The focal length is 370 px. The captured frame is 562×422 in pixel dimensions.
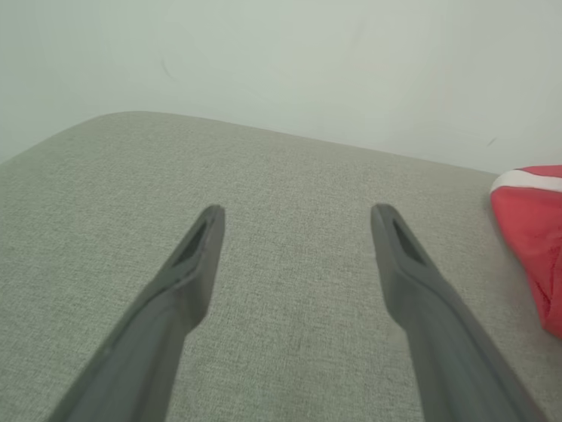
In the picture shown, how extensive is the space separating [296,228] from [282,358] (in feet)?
0.37

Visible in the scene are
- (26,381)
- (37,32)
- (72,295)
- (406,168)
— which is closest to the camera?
(26,381)

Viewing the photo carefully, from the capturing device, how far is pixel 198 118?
0.51 m

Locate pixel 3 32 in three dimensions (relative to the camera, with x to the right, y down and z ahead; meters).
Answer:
(-0.488, -0.313, 0.628)

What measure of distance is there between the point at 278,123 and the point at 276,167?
284mm

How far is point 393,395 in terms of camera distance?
0.640ft

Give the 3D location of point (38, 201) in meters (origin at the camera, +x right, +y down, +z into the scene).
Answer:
(-0.198, -0.008, 0.299)

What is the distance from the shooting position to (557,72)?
540 mm

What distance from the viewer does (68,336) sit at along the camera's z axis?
0.20 meters

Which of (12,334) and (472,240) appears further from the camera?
(472,240)

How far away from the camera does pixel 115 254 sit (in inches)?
9.98

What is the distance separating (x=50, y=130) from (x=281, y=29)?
0.48 meters

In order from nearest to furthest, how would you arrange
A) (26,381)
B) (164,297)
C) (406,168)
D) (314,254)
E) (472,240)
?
1. (164,297)
2. (26,381)
3. (314,254)
4. (472,240)
5. (406,168)

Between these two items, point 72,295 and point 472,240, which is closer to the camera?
point 72,295

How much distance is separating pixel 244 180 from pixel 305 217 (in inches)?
3.01

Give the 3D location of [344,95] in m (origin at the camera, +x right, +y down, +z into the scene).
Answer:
(0.106, -0.194, 0.603)

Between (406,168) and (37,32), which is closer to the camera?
(406,168)

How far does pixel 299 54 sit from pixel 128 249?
17.70 inches

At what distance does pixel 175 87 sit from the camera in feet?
2.09

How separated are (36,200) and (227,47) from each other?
40.7 centimetres

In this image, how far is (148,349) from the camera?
0.07 m

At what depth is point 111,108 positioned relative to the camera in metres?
0.67

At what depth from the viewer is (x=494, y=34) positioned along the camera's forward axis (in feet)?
1.73
